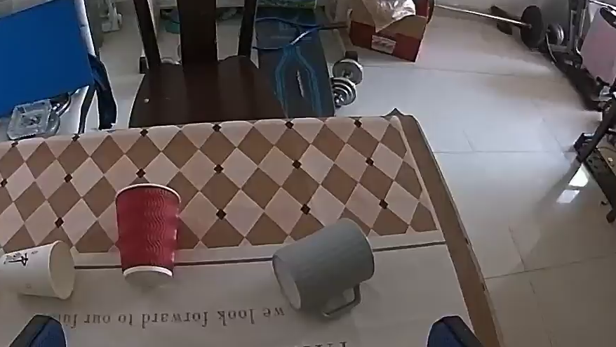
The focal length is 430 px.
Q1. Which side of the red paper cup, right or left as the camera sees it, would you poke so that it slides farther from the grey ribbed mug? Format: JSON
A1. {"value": "right"}

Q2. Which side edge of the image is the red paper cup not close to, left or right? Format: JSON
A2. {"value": "right"}

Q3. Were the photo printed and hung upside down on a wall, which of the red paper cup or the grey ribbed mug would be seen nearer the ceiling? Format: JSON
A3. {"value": "the grey ribbed mug"}

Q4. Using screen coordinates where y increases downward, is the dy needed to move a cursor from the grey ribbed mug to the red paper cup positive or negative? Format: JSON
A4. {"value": "negative"}

